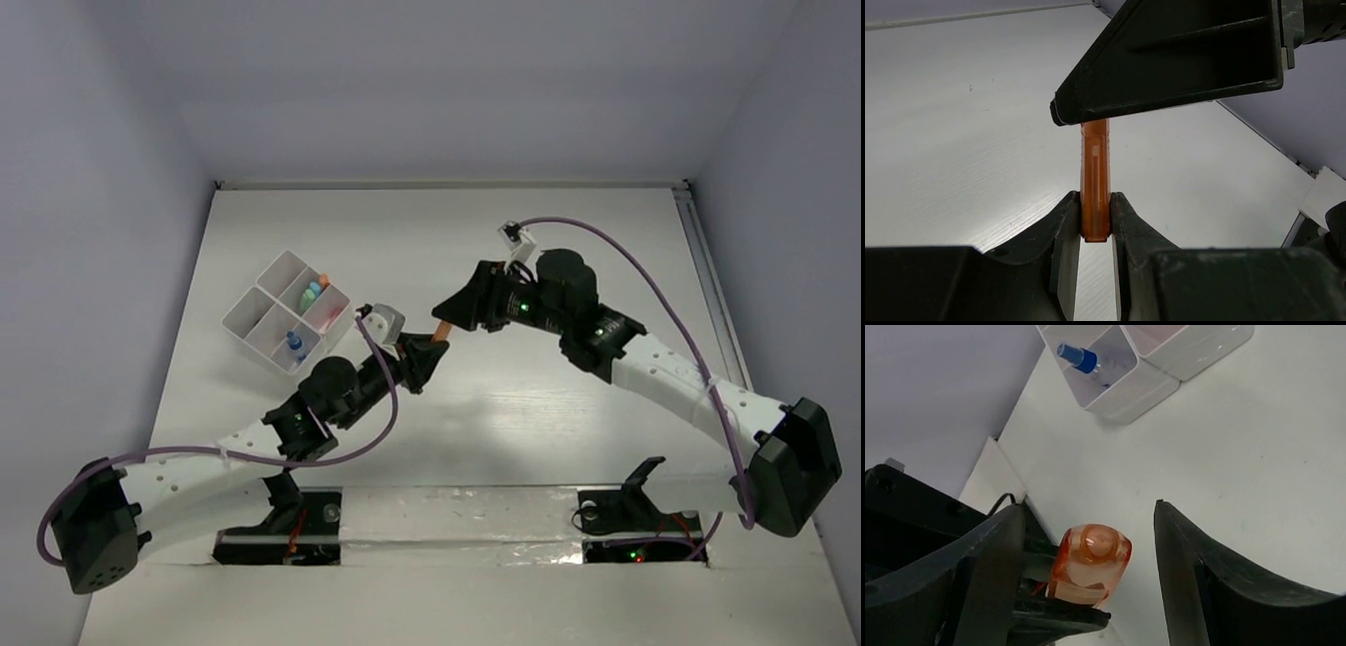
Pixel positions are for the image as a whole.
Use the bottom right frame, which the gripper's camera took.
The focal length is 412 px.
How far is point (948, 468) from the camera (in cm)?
74.9
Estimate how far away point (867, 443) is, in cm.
65.2
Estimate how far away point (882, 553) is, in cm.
18.4
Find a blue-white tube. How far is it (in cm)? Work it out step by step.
Pixel: (1080, 360)
Endpoints: (1057, 347), (1119, 378)
Size in the image = √((1119 − 1057)² + (378 − 347)²) = 69 px
Physical size ≈ 7.3 cm
Depth = focal length × physical size / size in the image = 412 × 7.3 / 69 = 43.6 cm
